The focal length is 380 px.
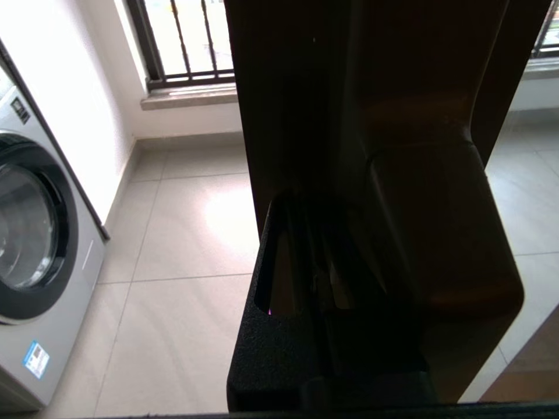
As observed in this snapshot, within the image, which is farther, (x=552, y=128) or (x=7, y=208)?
(x=552, y=128)

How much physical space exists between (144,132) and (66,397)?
139.3 cm

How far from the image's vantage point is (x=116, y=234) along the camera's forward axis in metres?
1.660

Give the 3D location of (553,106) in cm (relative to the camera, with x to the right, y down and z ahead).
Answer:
(157.2, -59.2, 217.5)

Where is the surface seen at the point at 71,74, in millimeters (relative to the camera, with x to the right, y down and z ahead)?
(-813, -526, 1436)

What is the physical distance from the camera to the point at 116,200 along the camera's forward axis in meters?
1.733

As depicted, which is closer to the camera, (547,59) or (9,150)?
(9,150)

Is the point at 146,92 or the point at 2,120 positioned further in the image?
the point at 146,92

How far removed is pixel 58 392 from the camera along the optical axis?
3.802 ft

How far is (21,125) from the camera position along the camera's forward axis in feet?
3.412

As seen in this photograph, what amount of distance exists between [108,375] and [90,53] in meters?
1.320

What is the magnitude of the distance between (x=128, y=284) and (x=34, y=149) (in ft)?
2.039

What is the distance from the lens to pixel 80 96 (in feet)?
4.870

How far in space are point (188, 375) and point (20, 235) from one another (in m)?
0.651

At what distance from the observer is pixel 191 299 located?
4.599ft

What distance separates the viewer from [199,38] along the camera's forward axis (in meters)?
1.929

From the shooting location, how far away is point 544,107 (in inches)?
84.91
